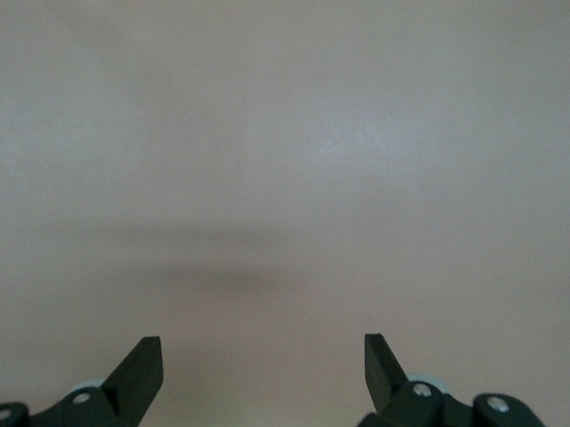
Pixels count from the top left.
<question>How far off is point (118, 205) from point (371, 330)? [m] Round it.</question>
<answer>0.53</answer>
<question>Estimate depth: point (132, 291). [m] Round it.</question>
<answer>0.65</answer>
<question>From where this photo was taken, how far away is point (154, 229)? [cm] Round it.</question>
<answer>64</answer>
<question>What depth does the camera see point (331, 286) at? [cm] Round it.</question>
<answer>64</answer>
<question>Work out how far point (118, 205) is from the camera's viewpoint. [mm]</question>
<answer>638</answer>
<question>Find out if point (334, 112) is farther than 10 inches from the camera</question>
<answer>yes</answer>
